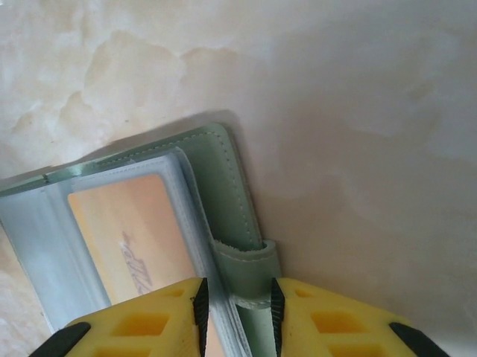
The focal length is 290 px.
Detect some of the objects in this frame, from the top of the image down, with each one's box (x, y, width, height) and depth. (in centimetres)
green leather card holder: [0, 123, 281, 233]; 9.3 cm
orange card: [68, 174, 156, 182]; 11.2 cm

